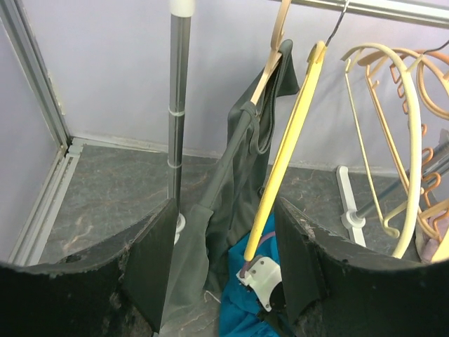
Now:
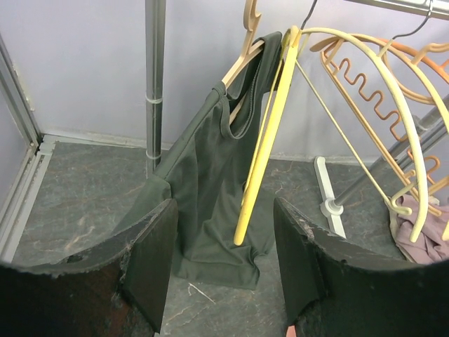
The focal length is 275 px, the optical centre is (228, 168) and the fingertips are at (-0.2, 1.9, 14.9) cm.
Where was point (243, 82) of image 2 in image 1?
[264, 96]
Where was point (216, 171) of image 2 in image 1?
[241, 185]
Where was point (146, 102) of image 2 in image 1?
[169, 113]
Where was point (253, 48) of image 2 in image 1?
[274, 63]
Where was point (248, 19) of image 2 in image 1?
[276, 40]
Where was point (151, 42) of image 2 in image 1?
[176, 61]
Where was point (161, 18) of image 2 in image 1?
[186, 38]
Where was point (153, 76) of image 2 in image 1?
[177, 91]
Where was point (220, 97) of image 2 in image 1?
[251, 118]
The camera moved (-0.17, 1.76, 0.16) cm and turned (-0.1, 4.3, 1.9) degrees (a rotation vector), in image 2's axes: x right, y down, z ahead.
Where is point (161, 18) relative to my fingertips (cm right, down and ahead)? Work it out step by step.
Match in image 1: (186, 38)
Lens distortion: small
Corrected for the turn = (186, 38) rotated by (0.1, -4.3, -1.9) degrees = (160, 37)
Shift in y = 37 - 18 = 19 px
Pixels from centre = 37 - 168 = -131 px
Depth = (focal length × move down - pixels from centre × move ahead) / shift = (275 × 1.76 - (-131) × 0.16) / 19 = (484 - (-20.96)) / 19 = 504.96 / 19 = 26.6 cm
Right of the camera = (x - centre x) × depth / focal length = (161 - 228) × 26.6 / 275 = -6.5 cm
Down from the camera = (y - centre y) × depth / focal length = (18 - 168) × 26.6 / 275 = -14.5 cm
From the fingertips = (right, down, depth) - fingertips = (-6.5, -14.5, 26.6) - (-0.2, 1.9, 14.9) = (-6.3, -16.4, 11.7) cm
Would closing now pinch that exact spot? no
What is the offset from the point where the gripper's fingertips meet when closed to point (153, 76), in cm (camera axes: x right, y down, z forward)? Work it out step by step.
Match in image 1: (177, 91)
Lens distortion: small
Corrected for the turn = (177, 91) rotated by (0.1, -4.3, -1.9) degrees = (153, 91)
Shift in y = 91 - 76 = 15 px
Pixels from centre = 91 - 168 = -77 px
Depth = (focal length × move down - pixels from centre × move ahead) / shift = (275 × 1.76 - (-77) × 0.16) / 15 = (484 - (-12.32)) / 15 = 496.32 / 15 = 33.1 cm
Right of the camera = (x - centre x) × depth / focal length = (153 - 228) × 33.1 / 275 = -9.0 cm
Down from the camera = (y - centre y) × depth / focal length = (76 - 168) × 33.1 / 275 = -11.1 cm
From the fingertips = (right, down, depth) - fingertips = (-9.0, -11.1, 33.1) - (-0.2, 1.9, 14.9) = (-8.8, -13.0, 18.2) cm
Would closing now pinch that exact spot? no
